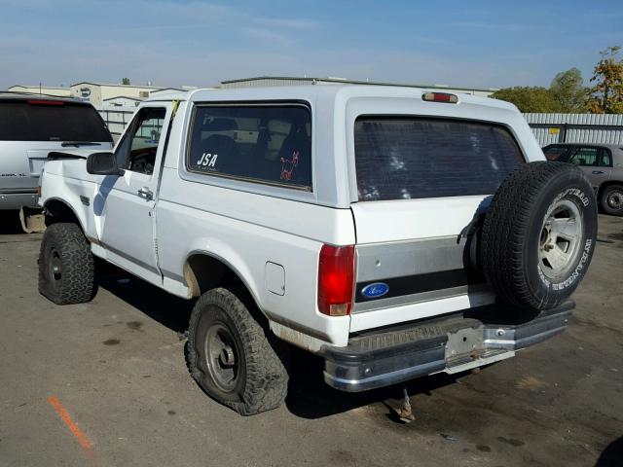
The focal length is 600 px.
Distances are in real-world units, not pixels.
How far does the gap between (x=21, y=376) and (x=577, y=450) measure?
3.69 m

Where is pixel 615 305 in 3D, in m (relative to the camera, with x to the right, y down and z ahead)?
(3.30, 0.79, 6.55)

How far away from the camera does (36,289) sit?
251 inches

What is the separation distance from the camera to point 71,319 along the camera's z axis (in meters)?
5.48

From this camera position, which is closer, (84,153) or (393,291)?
(393,291)

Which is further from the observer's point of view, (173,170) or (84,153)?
(84,153)

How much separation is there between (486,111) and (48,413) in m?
3.35

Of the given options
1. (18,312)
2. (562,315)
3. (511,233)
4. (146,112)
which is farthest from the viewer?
(18,312)

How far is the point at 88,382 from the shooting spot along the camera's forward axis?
4.20m

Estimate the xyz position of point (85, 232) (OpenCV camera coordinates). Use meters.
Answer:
(-2.02, -0.01, 5.40)

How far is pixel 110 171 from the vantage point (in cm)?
461

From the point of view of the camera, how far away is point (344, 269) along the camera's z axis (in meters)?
2.92

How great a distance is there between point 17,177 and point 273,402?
5.75m

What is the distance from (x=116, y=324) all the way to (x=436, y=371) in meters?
3.21

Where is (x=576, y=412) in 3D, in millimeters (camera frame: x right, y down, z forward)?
(1772, 1194, 4039)

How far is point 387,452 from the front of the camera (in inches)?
135

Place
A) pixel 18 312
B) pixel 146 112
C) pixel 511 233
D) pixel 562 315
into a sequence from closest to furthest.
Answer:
pixel 511 233 < pixel 562 315 < pixel 146 112 < pixel 18 312

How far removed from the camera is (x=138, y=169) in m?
4.73

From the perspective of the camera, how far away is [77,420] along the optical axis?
369 centimetres

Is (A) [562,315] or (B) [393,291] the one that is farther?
(A) [562,315]

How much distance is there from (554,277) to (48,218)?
4822 millimetres

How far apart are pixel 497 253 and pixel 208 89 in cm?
227

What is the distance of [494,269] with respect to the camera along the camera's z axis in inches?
126
